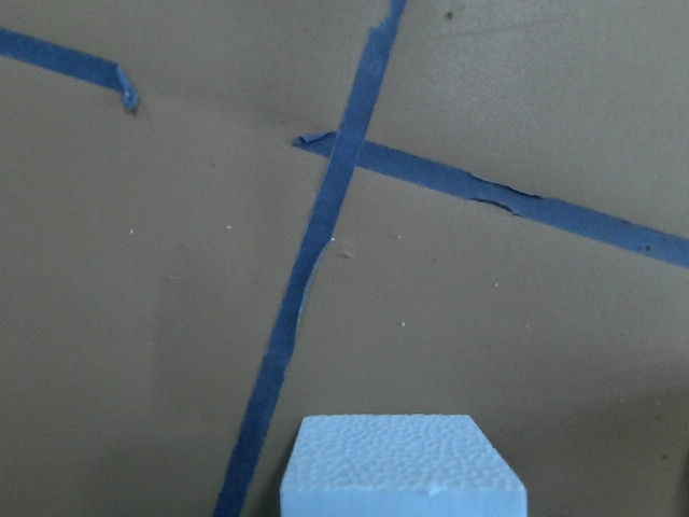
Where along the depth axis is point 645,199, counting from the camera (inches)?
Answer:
Roughly 6.9 in from the viewpoint.
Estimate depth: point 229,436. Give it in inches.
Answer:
It's about 7.1 in away.
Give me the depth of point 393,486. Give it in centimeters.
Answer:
12.1 cm from the camera.
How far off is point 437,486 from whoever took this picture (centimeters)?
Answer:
Its depth is about 12.1 cm.
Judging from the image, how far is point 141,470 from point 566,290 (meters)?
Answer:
It comes to 0.166 m.
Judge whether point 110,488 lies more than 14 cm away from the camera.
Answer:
Yes.
